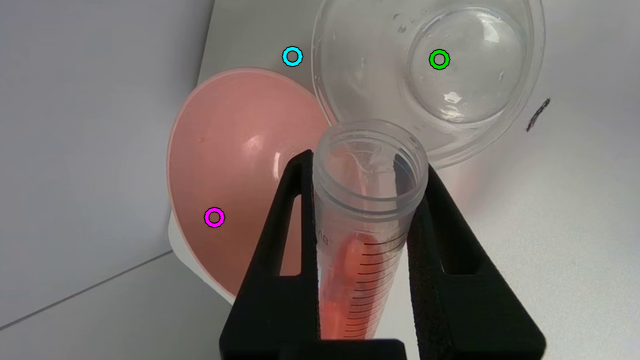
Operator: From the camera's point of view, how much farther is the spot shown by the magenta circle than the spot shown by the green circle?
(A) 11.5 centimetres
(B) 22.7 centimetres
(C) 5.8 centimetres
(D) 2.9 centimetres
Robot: C
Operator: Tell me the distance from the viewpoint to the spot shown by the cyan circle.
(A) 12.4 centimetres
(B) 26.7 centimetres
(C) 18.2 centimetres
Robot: B
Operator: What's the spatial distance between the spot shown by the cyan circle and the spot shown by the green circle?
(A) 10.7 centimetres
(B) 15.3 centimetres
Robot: A
